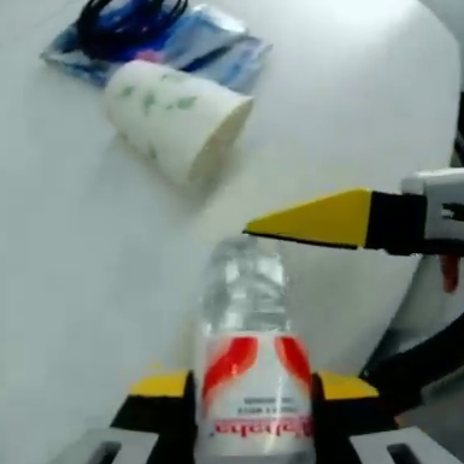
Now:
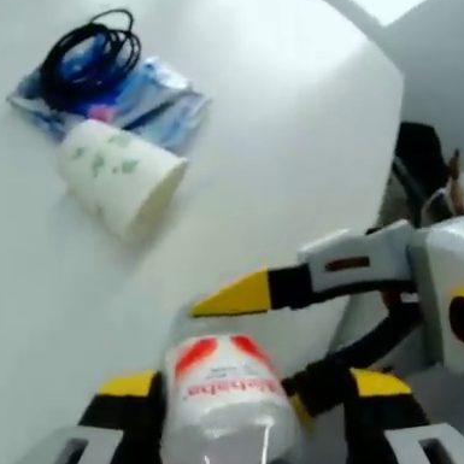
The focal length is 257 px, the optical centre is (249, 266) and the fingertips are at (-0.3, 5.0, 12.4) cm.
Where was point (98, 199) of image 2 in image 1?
[151, 140]
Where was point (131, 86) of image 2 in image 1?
[182, 28]
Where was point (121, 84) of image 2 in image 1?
[169, 28]
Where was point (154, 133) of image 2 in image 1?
[213, 75]
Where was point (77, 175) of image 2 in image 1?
[126, 115]
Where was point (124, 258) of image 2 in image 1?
[183, 209]
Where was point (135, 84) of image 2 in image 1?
[186, 27]
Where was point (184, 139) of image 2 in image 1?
[247, 81]
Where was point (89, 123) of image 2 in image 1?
[137, 64]
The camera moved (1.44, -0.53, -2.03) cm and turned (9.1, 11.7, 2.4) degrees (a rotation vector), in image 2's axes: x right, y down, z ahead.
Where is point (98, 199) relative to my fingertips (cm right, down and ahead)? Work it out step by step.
In image 1: (151, 140)
Lens distortion: too large to triangulate
Depth ~ 13.7 cm
Right of the camera ~ -9.5 cm
Down from the camera ~ -4.2 cm
From the fingertips = (right, down, depth) - fingertips = (-9.5, -4.2, 13.7) - (-0.3, 5.0, 12.4) = (-9.2, -9.2, 1.3) cm
Would closing now pinch that exact spot? no
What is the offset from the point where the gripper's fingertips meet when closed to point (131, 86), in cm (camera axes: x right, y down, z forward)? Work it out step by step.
In image 1: (182, 28)
Lens distortion: too large to triangulate
Depth ~ 16.1 cm
Right of the camera ~ -10.0 cm
Down from the camera ~ -15.4 cm
From the fingertips = (right, down, depth) - fingertips = (-10.0, -15.4, 16.1) - (-0.3, 5.0, 12.4) = (-9.7, -20.4, 3.7) cm
Would closing now pinch that exact spot? no
